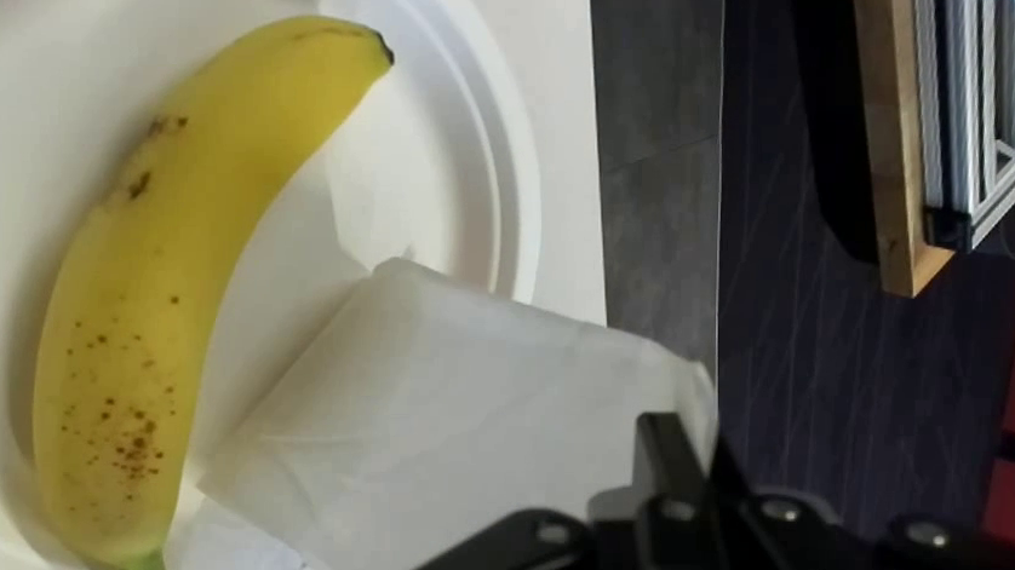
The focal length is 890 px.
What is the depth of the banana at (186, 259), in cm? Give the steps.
Physical size ≈ 15.4 cm
Edges: (69, 546), (285, 19)
Size in pixels = √((285 − 69)² + (546 − 19)²) = 570 px
Depth = focal length × physical size / size in pixels = 890 × 15.4 / 570 = 24.0 cm
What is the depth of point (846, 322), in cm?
223.8
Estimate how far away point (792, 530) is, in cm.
12.2
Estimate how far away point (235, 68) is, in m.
0.230
